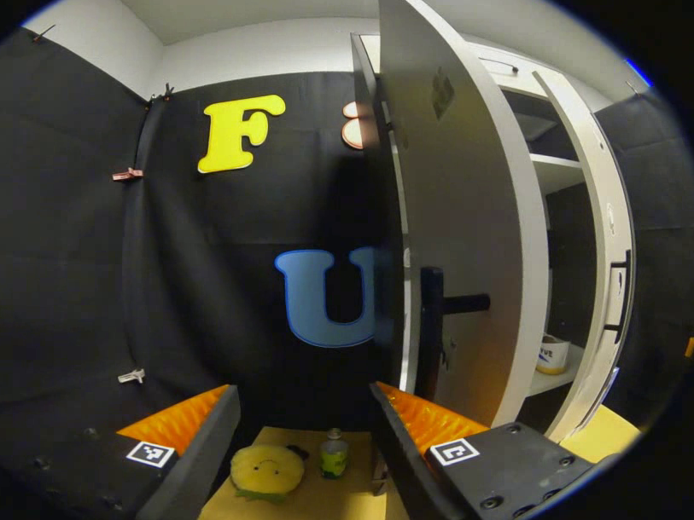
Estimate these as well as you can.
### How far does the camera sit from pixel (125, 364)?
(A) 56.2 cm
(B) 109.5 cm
A

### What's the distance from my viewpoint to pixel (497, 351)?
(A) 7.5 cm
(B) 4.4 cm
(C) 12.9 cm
C

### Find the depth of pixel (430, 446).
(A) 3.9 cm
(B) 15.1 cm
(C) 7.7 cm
C

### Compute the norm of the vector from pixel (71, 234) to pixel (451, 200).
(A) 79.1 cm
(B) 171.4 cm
A

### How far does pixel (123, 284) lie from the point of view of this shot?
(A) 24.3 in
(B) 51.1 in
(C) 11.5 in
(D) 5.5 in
A

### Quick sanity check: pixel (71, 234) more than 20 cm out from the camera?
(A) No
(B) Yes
B

